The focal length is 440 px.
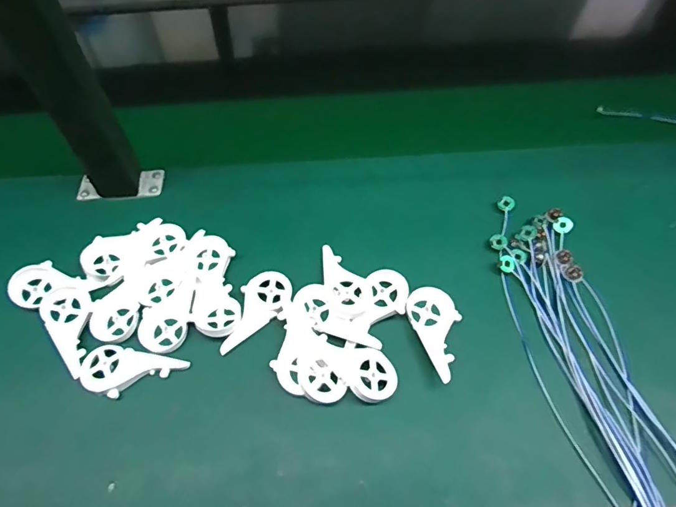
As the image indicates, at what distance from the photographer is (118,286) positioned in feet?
1.39

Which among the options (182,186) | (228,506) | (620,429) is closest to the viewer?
(228,506)

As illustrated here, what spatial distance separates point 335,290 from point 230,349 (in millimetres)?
115

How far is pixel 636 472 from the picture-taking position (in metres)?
0.37

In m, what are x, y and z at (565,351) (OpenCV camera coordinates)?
(0.207, 0.090, 0.417)

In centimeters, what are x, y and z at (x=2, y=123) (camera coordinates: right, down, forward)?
(-59.8, -23.1, 73.2)

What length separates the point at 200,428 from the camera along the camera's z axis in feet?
1.21

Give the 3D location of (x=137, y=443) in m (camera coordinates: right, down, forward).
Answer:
(-0.173, 0.163, 0.362)

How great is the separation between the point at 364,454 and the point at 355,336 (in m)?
0.10

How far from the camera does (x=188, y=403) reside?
38.1 cm

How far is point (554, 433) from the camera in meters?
0.38

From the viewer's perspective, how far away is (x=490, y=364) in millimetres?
409

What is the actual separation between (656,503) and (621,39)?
1776 mm

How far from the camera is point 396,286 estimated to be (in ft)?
1.45

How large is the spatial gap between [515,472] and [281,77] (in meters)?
1.34

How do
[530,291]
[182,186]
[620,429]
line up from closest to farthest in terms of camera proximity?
1. [620,429]
2. [530,291]
3. [182,186]

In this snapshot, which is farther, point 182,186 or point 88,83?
point 182,186

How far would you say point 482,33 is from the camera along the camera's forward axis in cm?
150.1

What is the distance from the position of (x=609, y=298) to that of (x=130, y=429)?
1.586 ft

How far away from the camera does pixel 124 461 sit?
354 millimetres

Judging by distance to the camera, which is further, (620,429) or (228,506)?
(620,429)

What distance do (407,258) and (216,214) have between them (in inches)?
8.69

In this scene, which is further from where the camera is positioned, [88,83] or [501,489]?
[88,83]
